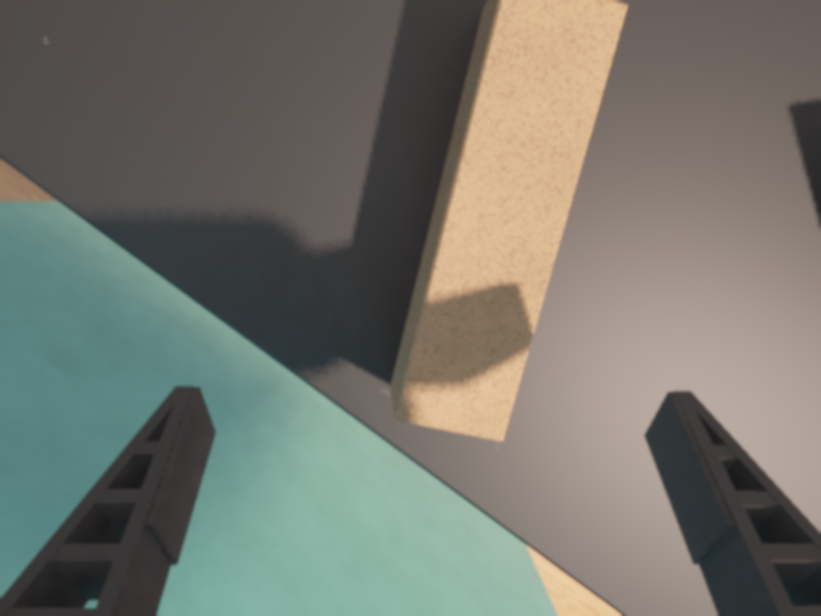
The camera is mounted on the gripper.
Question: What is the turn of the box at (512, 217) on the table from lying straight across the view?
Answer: roughly 76 deg

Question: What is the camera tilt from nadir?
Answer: roughly 12 deg

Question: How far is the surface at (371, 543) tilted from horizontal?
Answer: roughly 90 deg

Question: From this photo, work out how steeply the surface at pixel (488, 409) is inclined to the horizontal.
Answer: roughly 0 deg

